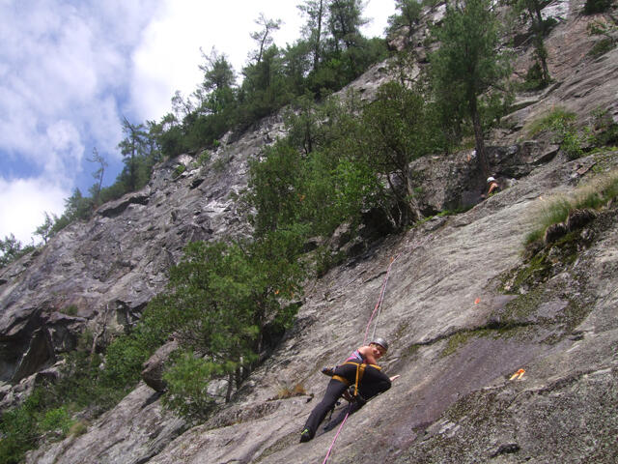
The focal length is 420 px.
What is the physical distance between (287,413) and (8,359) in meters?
42.5

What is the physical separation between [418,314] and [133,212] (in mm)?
46695

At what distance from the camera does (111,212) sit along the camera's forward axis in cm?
5203

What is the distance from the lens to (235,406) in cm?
1079

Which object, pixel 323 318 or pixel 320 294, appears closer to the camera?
pixel 323 318

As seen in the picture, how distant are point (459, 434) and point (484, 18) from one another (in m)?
20.6

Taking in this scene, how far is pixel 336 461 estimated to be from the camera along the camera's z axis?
4867 mm

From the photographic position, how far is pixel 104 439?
19047mm

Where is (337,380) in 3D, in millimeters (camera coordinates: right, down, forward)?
(443, 2303, 6543)

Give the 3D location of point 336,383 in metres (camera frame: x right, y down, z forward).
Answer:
(0.43, 2.34, 6.53)

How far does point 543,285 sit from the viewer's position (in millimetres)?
6328

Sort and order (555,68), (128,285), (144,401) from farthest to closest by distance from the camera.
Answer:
(128,285) > (555,68) > (144,401)

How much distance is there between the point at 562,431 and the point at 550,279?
3362mm

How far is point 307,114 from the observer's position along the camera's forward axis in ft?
112

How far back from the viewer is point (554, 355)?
15.0 ft

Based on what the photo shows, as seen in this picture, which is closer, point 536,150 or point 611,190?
point 611,190

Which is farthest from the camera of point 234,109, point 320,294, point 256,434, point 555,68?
point 234,109

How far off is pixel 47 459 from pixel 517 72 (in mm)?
38650

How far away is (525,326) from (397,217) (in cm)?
1350

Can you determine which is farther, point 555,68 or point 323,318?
point 555,68

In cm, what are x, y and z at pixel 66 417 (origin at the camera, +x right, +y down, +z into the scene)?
(-1605, 1222, 2783)

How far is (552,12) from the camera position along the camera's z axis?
117 ft

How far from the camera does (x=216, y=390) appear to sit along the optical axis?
15.7 m
